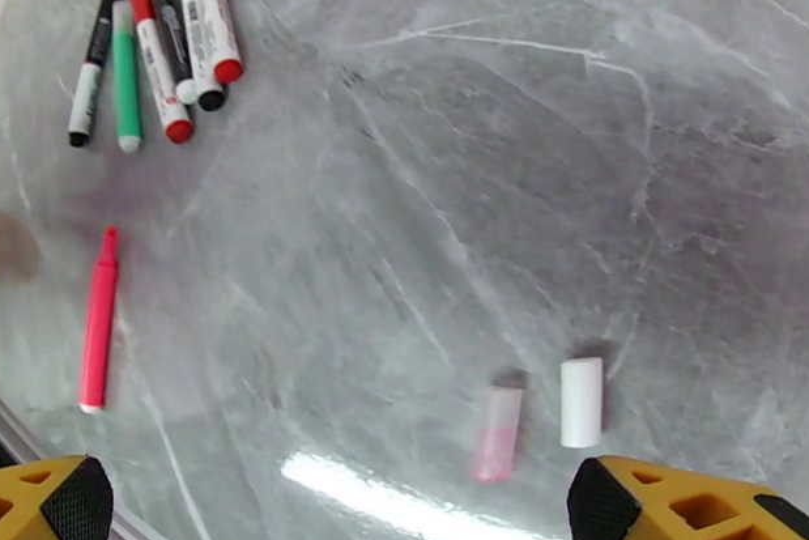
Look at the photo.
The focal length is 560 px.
Under 6.2 inches from my fingertips to the short white cap located at (582,403)?
=> yep
Under 9 inches from my fingertips to the pale pink cap located at (495,433)?
=> yep
